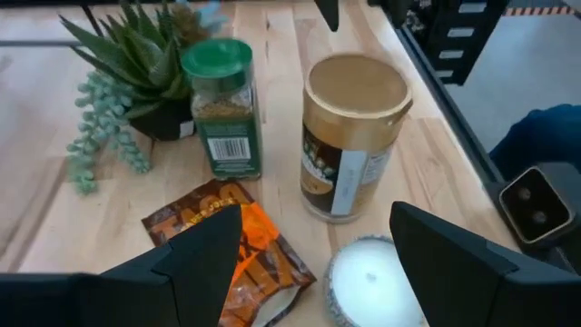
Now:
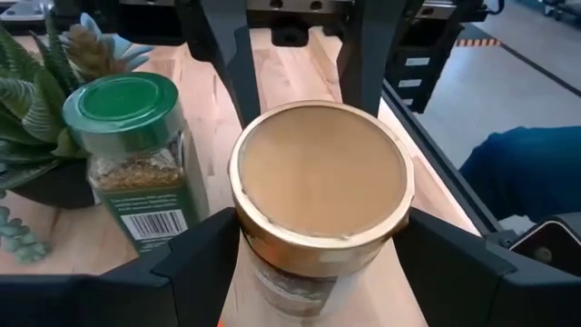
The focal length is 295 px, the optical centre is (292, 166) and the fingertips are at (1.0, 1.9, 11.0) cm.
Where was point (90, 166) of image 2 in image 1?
[192, 101]
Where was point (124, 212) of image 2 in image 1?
[210, 136]
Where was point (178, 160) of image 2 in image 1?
[249, 101]
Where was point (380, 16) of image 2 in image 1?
out of view
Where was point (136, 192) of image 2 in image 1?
[220, 121]
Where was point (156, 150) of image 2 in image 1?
[236, 92]
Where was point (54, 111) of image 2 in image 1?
[171, 63]
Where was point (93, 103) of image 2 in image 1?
[200, 56]
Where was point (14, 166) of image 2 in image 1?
[137, 102]
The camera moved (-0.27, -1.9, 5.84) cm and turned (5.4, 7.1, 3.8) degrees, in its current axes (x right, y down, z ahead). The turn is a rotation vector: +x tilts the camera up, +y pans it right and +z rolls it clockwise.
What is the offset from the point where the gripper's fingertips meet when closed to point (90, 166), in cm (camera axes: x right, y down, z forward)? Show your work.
Match in image 1: (192, 101)
Lens distortion: small
Without the rotation = (192, 101) rotated by (-5.4, -7.1, -3.8) degrees = (148, 135)
Parallax in x = 148 − 90 = 58 px
Pixels from centre = 148 − 292 = -144 px
Depth = (focal length × move right − pixels from centre × move ahead) ÷ parallax = (295 × (-0.27) − (-144) × 5.84) ÷ 58 = (-79.65 − (-840.96)) ÷ 58 = 761.31 ÷ 58 = 13.1 cm
Right of the camera = (x − centre x) × depth ÷ focal length = (90 − 292) × 13.1 ÷ 295 = -9.0 cm
Down from the camera = (y − centre y) × depth ÷ focal length = (166 − 166) × 13.1 ÷ 295 = 0.0 cm
From the fingertips = (right, down, depth) − fingertips = (-9.0, 0.0, 13.1) − (1.0, 1.9, 11.0) = (-10.0, -1.9, 2.1) cm
Between the fingers? no
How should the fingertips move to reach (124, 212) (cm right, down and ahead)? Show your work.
Match in image 1: (210, 136)
Lens distortion: small
Without the rotation = (210, 136) rotated by (-5.4, -7.1, -3.8) degrees = (168, 170)
Parallax in x = 168 − 124 = 44 px
Pixels from centre = 168 − 292 = -124 px
Depth = (focal length × move right − pixels from centre × move ahead) ÷ parallax = (295 × (-0.27) − (-124) × 5.84) ÷ 44 = (-79.65 − (-724.16)) ÷ 44 = 644.51 ÷ 44 = 14.6 cm
Right of the camera = (x − centre x) × depth ÷ focal length = (124 − 292) × 14.6 ÷ 295 = -8.3 cm
Down from the camera = (y − centre y) × depth ÷ focal length = (212 − 166) × 14.6 ÷ 295 = 2.3 cm
From the fingertips = (right, down, depth) − fingertips = (-8.3, 2.3, 14.6) − (1.0, 1.9, 11.0) = (-9.3, 0.4, 3.6) cm
Between the fingers? no
